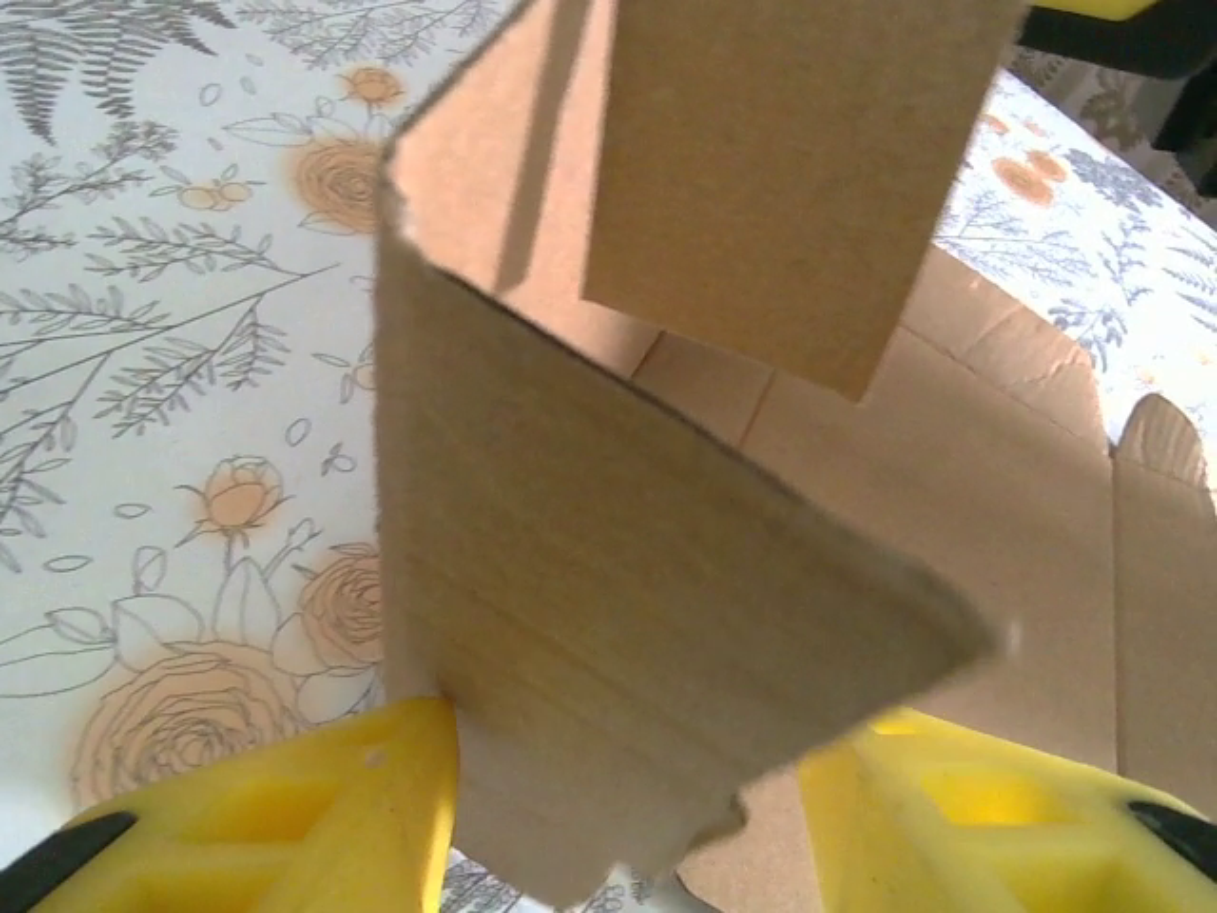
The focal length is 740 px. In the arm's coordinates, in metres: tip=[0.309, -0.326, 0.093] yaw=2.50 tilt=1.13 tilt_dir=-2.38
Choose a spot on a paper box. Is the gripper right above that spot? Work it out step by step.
Paper box: pixel (656, 598)
Where the gripper would land: (508, 836)
Gap right in the picture ≈ -0.011 m, after correcting for the viewing angle (in raw pixels, the point is right of the landing spot)
Gap up in the picture ≈ -0.003 m
Picture right, in the arm's axes = (cos(yaw), sin(yaw)) = (cos(2.50), sin(2.50)) = (-0.801, 0.598)
Picture up, in the arm's axes = (-sin(yaw), cos(yaw)) = (-0.598, -0.801)
Move = gap right × picture right + gap up × picture up = -0.011 × (-0.801, 0.598) + (-0.003) × (-0.598, -0.801) = (0.011, -0.004) m
New position = tip + move = (0.309, -0.326) + (0.011, -0.004) = (0.320, -0.330) m
Length of the move = √(0.011² + (-0.004)²) = 0.012 m
Lined up (within 0.02 m)? 0.012 < 0.02, so yes
